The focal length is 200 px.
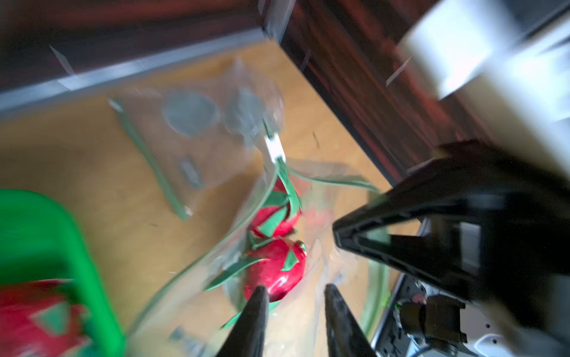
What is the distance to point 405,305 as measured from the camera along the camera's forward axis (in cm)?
45.1

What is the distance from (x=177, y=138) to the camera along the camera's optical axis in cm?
39.1

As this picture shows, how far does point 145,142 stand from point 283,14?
19.81 inches

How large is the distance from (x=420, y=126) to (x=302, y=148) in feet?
1.01

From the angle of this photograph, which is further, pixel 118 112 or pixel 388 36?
pixel 388 36

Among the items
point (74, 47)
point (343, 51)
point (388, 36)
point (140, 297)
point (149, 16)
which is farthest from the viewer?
point (343, 51)

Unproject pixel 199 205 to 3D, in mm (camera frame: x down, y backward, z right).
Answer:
(45, -373, -171)

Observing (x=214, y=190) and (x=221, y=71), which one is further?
(x=221, y=71)

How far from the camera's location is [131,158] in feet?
1.16

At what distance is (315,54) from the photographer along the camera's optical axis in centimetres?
59.8

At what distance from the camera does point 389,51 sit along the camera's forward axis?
0.47 m

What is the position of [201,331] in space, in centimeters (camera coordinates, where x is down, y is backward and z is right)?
(22.2, -31.4, -14.2)

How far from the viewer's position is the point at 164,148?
0.38 metres

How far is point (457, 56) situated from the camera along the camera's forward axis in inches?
2.94

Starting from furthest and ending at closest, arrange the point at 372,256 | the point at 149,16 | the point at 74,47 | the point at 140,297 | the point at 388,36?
the point at 388,36
the point at 149,16
the point at 74,47
the point at 140,297
the point at 372,256

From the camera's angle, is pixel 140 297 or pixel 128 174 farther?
pixel 128 174

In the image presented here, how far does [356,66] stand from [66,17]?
1.864ft

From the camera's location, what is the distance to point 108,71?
1.272 ft

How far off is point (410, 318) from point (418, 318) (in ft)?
0.07

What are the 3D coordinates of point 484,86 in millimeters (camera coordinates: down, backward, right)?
(-33, -75, 73)

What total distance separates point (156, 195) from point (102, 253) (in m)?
0.10

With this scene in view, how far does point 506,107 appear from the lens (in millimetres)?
73

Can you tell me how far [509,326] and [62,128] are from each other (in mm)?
551
